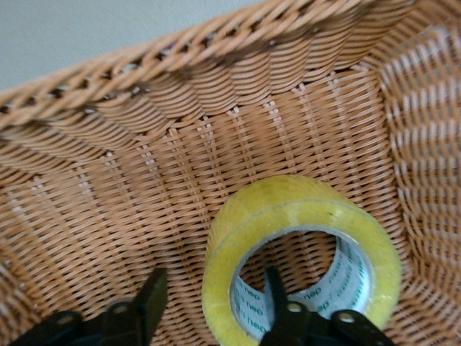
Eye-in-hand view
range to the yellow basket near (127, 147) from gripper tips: 9.9 centimetres
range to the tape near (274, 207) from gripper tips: 6.2 centimetres
